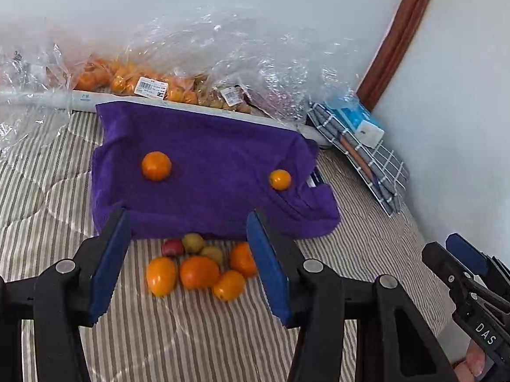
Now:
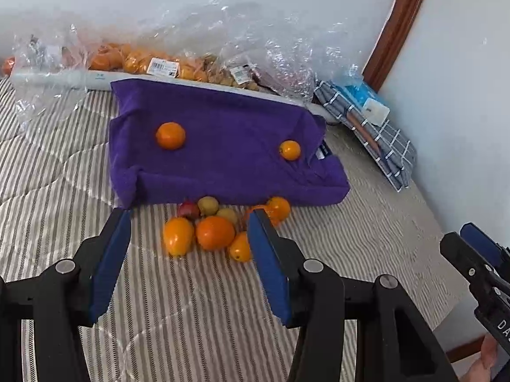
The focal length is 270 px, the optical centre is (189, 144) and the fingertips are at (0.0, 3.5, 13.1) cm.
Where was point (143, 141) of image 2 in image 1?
[127, 172]
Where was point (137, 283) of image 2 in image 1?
[120, 323]
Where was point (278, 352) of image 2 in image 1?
out of view
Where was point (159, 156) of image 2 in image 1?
[144, 188]
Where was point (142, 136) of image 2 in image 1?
[127, 166]
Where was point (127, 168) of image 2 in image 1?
[110, 206]
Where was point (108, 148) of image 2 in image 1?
[92, 178]
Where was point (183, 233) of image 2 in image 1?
[166, 274]
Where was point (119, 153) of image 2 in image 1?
[102, 185]
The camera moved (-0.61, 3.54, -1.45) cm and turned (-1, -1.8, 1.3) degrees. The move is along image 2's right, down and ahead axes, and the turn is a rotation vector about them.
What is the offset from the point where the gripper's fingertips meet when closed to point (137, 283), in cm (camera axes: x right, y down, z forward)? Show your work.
Same point in image 1: (120, 323)
Lens distortion: too large to triangulate
Depth by eye ≈ 23.6 cm
Right of the camera ≈ -5.2 cm
Down from the camera ≈ 13.7 cm
Offset = (right, down, depth) - fingertips = (-5.2, 13.7, 23.6) - (0.0, 3.5, 13.1) = (-5.2, 10.2, 10.5) cm
Between the fingers? no
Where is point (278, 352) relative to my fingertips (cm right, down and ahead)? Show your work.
Same point in image 1: out of view, so can't triangulate
Depth by eye ≈ 20.3 cm
Right of the camera ≈ 9.1 cm
Down from the camera ≈ 21.2 cm
Offset = (right, down, depth) - fingertips = (9.1, 21.2, 20.3) - (0.0, 3.5, 13.1) = (9.1, 17.7, 7.2) cm
Between the fingers? no
